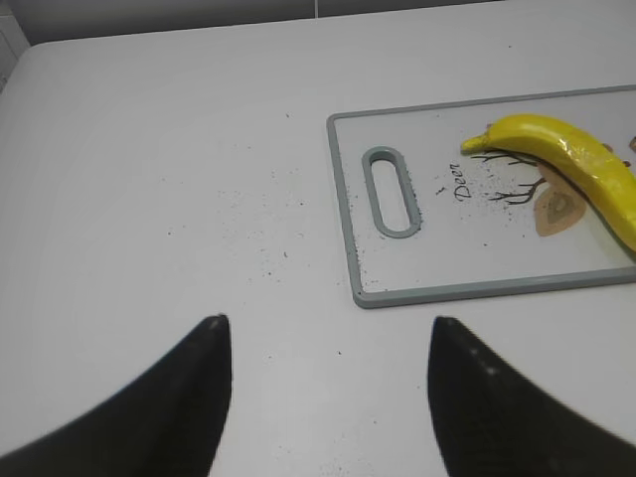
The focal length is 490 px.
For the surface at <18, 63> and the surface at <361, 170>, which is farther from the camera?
surface at <18, 63>
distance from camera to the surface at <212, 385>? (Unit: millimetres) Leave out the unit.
109
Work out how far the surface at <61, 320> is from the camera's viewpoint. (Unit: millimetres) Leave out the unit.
382
